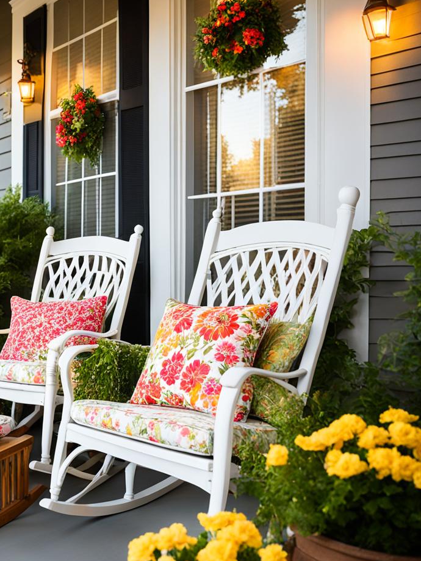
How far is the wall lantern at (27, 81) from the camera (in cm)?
437.9
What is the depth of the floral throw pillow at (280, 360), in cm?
224.2
